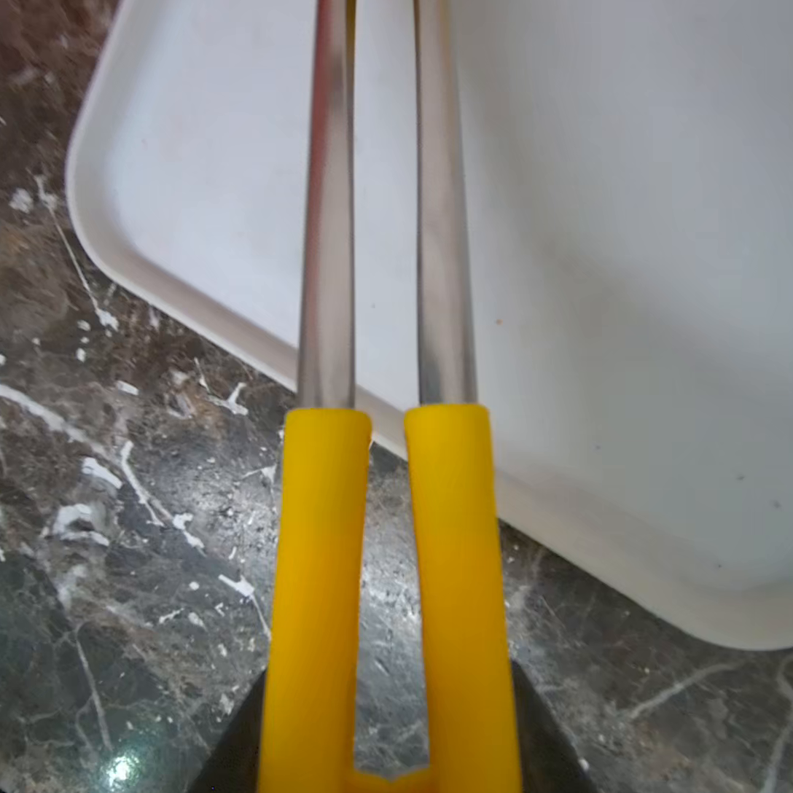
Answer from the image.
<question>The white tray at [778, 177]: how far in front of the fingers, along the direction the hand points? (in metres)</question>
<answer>0.084 m or so.</answer>
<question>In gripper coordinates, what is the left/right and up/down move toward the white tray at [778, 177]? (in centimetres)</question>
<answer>Go 10.5 cm right and 8.1 cm up.</answer>
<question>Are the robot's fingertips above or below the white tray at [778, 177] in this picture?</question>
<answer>The robot's fingertips appear below the white tray at [778, 177] in the picture.</answer>
